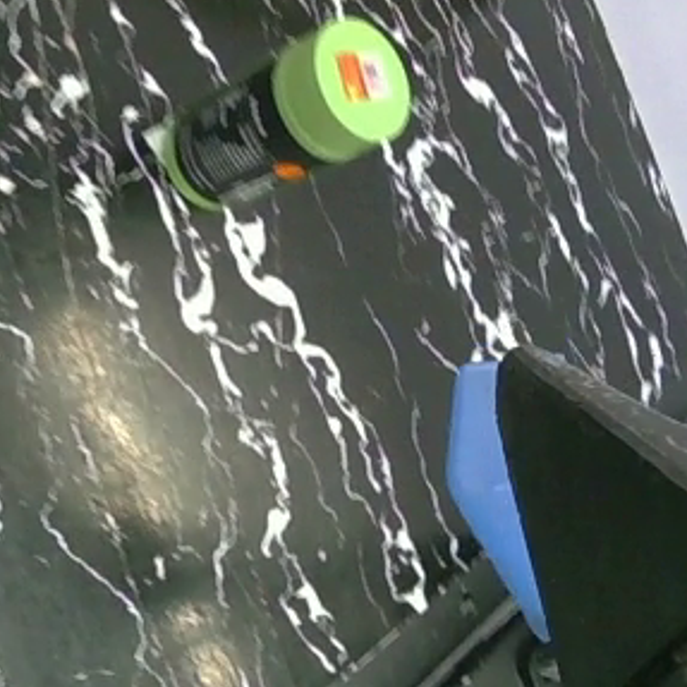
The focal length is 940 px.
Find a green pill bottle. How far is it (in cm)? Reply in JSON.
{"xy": [326, 101], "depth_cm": 33.8}
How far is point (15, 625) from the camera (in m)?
0.334
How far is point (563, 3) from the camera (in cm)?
65.9
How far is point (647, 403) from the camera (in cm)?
61.4
